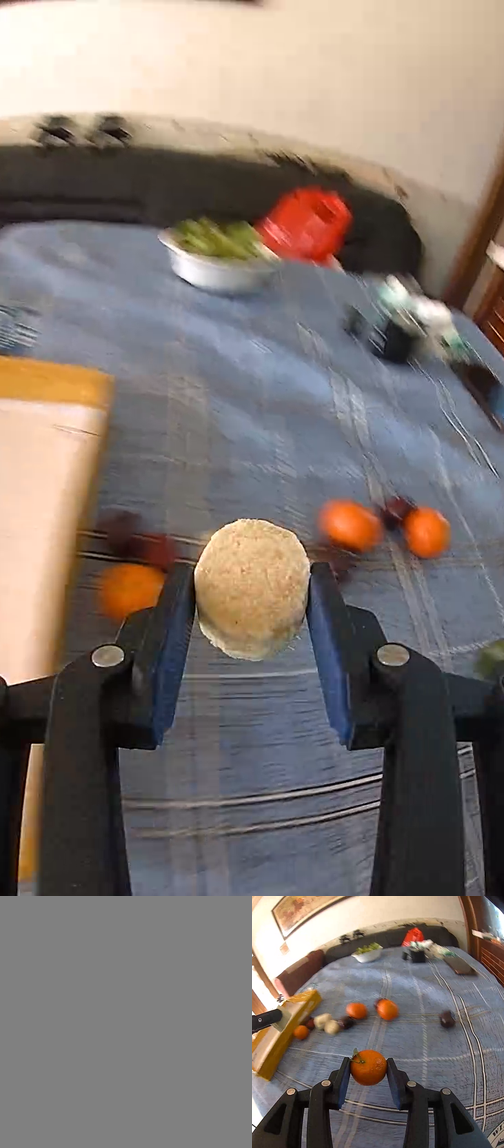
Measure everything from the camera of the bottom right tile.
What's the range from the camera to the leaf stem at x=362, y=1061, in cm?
about 10.0 cm

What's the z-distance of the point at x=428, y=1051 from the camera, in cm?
about 15.2 cm

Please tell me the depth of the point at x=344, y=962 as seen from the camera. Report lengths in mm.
about 633 mm

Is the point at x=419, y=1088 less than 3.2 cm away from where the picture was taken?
no

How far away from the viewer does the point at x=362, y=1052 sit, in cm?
about 11.0 cm

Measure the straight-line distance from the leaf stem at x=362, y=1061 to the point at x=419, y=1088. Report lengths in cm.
about 5.4 cm

